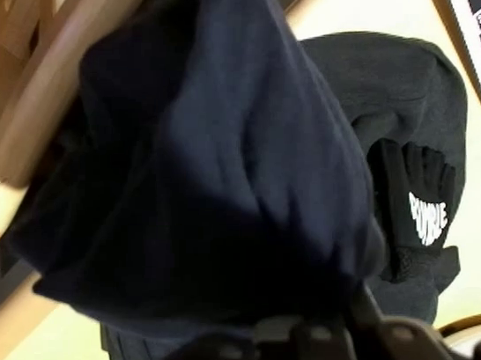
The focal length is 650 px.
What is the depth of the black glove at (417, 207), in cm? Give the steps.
Physical span: about 9.5 cm
Endpoints: (408, 144), (424, 249)
Apparent span = sqrt((424 - 408)^2 + (249 - 144)^2) = 106 px
Distance = focal length * physical span / apparent span = 650 * 9.5 / 106 = 58.3 cm
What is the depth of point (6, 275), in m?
0.59
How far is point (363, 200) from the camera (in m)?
0.15
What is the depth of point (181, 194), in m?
0.16
